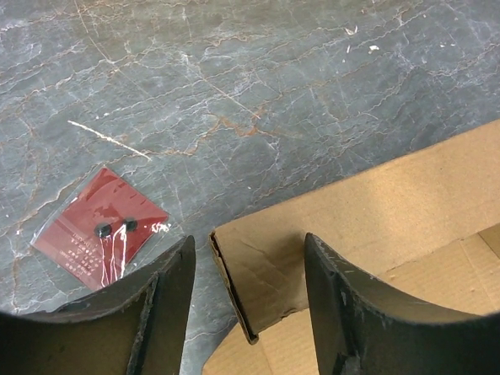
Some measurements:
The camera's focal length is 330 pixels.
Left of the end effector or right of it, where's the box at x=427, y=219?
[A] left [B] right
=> B
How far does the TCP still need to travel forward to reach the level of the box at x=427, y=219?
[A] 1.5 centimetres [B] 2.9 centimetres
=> A
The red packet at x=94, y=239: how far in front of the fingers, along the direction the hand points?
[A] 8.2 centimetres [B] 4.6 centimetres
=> B
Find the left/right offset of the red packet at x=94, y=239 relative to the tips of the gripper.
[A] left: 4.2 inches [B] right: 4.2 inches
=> A
